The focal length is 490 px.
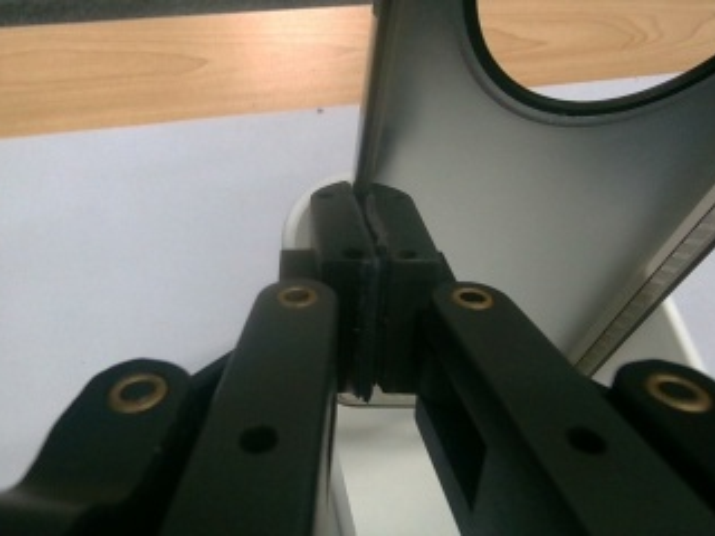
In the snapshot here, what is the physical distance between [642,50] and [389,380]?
0.370 metres

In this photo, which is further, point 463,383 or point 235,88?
point 235,88

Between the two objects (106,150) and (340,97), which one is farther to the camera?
(340,97)

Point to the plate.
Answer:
[566,211]

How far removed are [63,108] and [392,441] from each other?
242mm

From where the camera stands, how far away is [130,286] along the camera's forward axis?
199mm

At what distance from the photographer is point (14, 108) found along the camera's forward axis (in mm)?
249

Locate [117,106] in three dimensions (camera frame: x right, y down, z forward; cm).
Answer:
(-13.4, -9.0, 26.0)

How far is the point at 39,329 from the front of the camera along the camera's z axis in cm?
18.5

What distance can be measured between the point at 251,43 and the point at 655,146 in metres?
0.244

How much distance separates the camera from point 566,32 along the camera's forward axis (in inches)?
13.64

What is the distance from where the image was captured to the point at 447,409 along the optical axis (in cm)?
8.1

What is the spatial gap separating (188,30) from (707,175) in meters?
0.279

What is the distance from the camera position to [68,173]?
0.214 metres

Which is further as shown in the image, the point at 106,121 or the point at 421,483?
the point at 106,121

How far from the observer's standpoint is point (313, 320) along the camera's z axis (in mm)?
74

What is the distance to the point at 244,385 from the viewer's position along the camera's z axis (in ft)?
0.200

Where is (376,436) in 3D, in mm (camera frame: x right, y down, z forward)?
(7, 66, 191)
